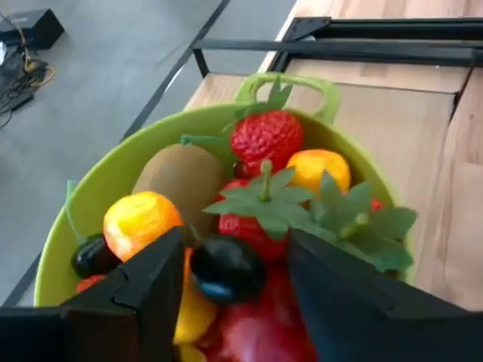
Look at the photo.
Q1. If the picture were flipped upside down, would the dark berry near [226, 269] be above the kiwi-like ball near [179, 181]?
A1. yes

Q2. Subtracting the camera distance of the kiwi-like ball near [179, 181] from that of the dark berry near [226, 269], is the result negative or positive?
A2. negative

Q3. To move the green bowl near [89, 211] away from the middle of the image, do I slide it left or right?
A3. left

